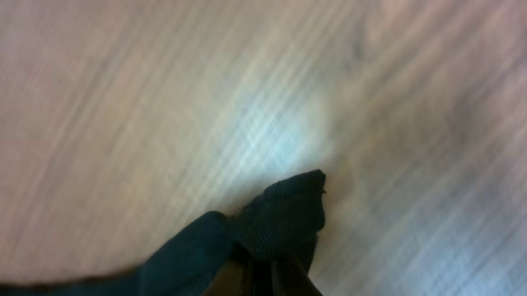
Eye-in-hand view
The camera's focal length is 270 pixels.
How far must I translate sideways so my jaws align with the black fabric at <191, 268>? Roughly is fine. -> 35 mm to the left
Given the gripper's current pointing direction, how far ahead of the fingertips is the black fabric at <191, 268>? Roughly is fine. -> about 25 mm
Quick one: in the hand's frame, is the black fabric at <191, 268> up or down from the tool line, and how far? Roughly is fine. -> 42 mm down
